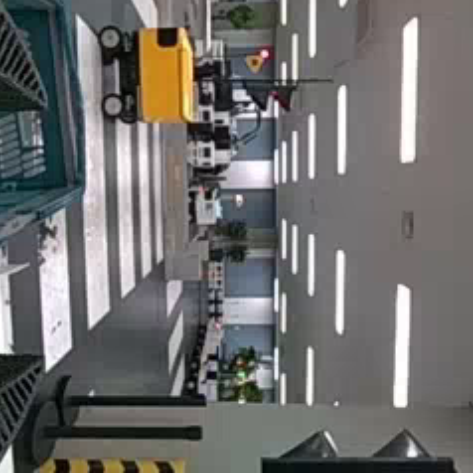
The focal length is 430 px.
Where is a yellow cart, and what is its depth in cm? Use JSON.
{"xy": [150, 50], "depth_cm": 341.0}
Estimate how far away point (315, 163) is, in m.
8.18
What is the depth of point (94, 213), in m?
3.29
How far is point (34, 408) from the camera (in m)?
2.29
